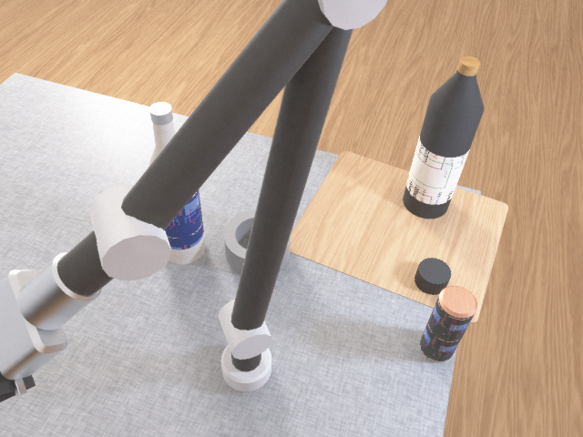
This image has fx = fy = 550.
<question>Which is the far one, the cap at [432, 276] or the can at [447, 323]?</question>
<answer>the cap</answer>
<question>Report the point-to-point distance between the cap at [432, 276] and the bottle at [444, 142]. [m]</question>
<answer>0.222 m</answer>
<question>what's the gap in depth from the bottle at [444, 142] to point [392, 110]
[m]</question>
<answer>1.875 m</answer>
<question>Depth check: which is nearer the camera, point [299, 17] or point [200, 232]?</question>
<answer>point [299, 17]</answer>
